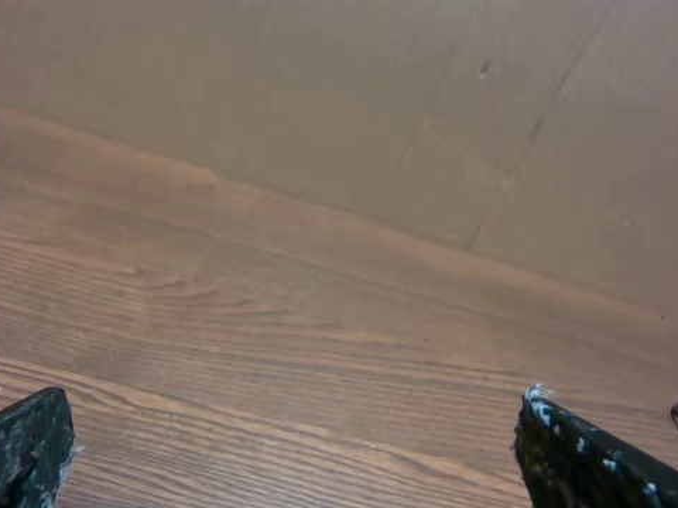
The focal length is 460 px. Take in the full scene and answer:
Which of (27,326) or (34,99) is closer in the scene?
(27,326)

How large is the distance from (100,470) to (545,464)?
0.752ft

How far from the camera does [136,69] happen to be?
531 mm

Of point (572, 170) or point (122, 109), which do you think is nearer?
point (122, 109)

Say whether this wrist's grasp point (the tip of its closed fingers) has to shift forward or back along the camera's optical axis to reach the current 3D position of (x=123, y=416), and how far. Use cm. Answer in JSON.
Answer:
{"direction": "forward", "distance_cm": 16.6}

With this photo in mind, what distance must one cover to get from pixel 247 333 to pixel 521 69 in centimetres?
45.9

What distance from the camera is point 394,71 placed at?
1.833 feet

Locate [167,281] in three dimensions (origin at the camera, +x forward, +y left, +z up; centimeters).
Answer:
(37.6, 14.5, -2.3)

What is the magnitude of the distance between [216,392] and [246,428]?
1.27 inches

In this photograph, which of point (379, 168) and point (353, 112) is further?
point (379, 168)

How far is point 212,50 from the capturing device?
52.9 centimetres

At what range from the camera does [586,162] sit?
635 mm

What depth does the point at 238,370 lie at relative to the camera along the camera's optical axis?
0.325m

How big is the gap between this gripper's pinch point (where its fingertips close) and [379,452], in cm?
24.1

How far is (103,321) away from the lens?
1.033 feet

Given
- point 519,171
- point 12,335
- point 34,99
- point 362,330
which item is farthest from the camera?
point 519,171

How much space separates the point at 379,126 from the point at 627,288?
47.1cm

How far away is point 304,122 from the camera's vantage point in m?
0.578

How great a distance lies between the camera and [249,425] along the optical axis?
28.9cm

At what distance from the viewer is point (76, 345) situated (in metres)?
0.289

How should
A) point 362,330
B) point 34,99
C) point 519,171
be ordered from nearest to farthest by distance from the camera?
point 362,330, point 34,99, point 519,171

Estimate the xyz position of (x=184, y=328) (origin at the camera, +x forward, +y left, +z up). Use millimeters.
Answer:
(339, 118, -56)

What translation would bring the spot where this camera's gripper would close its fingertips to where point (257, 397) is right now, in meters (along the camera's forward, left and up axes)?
(0.217, 0.047, -0.065)

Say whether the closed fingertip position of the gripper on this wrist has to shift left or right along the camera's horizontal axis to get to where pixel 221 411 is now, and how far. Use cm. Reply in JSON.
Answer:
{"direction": "left", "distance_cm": 6.7}

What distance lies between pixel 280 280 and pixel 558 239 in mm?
450

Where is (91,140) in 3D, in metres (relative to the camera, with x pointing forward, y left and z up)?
(0.545, 0.308, 0.142)

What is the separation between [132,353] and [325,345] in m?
0.154
